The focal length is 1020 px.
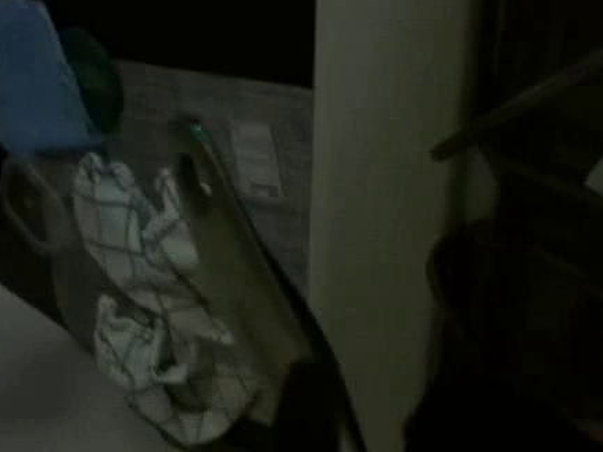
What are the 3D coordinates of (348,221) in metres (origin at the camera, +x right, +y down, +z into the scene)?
(0.022, -0.002, 0.467)

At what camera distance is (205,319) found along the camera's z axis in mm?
829

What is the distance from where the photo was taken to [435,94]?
0.407 metres

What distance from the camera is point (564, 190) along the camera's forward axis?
1.223ft

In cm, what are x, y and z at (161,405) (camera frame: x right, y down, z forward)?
(-11.9, 15.5, 88.2)

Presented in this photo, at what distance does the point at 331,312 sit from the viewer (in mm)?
501

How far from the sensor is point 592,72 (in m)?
0.330

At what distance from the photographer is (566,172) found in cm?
37.7

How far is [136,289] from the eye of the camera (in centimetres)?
84.4

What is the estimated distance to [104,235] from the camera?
84.0 cm

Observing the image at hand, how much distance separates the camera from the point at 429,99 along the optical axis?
16.13 inches

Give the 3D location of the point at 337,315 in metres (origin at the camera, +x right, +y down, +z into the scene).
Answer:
(0.018, 0.044, 0.501)
